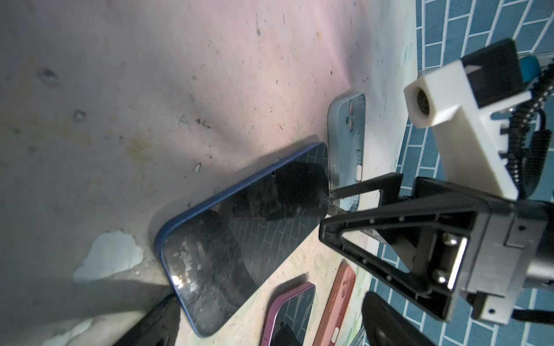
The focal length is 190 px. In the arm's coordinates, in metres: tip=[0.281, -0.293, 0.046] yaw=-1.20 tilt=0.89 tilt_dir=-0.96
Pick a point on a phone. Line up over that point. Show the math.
Phone: at (224, 244)
Going straight down, the gripper lands at: (226, 273)
Offset right in the picture ≈ 0.001 m
Offset up in the picture ≈ 0.018 m
Picture right, in the arm's axes = (cos(yaw), sin(yaw)) = (cos(-1.20), sin(-1.20)) = (0.362, -0.932)
Picture up, in the arm's axes = (-sin(yaw), cos(yaw)) = (0.932, 0.362)
Move = offset right · picture right + offset up · picture up = 0.001 · (0.362, -0.932) + 0.018 · (0.932, 0.362) = (0.017, 0.006) m
Target = tip + move = (0.281, -0.293) + (0.017, 0.006) = (0.298, -0.287) m
Length of the move = √(0.017² + 0.006²) = 0.018 m
Lined up before moving (within 0.02 m)? 0.018 < 0.02, so yes
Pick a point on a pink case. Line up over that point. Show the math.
Pink case: at (287, 296)
Going straight down, the gripper lands at: (226, 273)
Offset right in the picture ≈ 0.059 m
Offset up in the picture ≈ -0.055 m
Picture right, in the arm's axes = (cos(yaw), sin(yaw)) = (cos(-1.20), sin(-1.20)) = (0.362, -0.932)
Picture up, in the arm's axes = (-sin(yaw), cos(yaw)) = (0.932, 0.362)
Move = offset right · picture right + offset up · picture up = 0.059 · (0.362, -0.932) + (-0.055) · (0.932, 0.362) = (-0.030, -0.075) m
Target = tip + move = (0.281, -0.293) + (-0.030, -0.075) = (0.251, -0.368) m
Length of the move = √((-0.030)² + (-0.075)²) = 0.081 m
Lined up before moving (within 0.02 m)? 0.081 ≥ 0.02, so no
